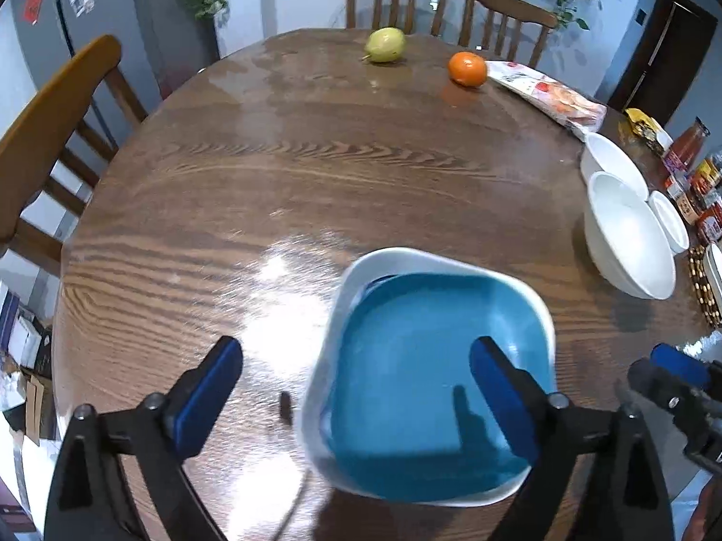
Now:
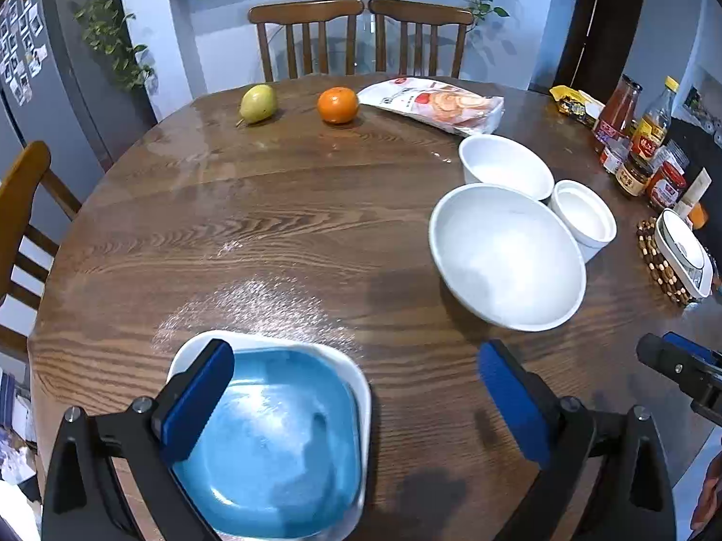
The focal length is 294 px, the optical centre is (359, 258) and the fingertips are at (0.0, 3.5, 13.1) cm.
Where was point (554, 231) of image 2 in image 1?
[652, 229]
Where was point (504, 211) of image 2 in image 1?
[618, 202]
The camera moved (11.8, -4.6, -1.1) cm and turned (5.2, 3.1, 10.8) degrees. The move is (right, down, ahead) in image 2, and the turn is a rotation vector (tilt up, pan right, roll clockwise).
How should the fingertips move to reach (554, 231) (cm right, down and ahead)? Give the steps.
In image 1: (652, 229)
Lens distortion: too large to triangulate
Estimated depth ≈ 22.6 cm
Right of the camera ≈ 17.8 cm
Down from the camera ≈ -2.5 cm
From the fingertips = (right, down, depth) − fingertips = (17.8, -2.5, 22.6) − (0.0, 3.5, 13.1) = (17.8, -6.0, 9.5) cm
If I closed now, would that point be between the fingertips? no
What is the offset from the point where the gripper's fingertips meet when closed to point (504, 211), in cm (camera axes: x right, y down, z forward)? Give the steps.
In image 1: (618, 202)
Lens distortion: too large to triangulate
Estimated depth ≈ 25.0 cm
Right of the camera ≈ 13.6 cm
Down from the camera ≈ -4.4 cm
From the fingertips = (right, down, depth) − fingertips = (13.6, -4.4, 25.0) − (0.0, 3.5, 13.1) = (13.6, -7.9, 11.9) cm
If I closed now, would that point be between the fingertips? no
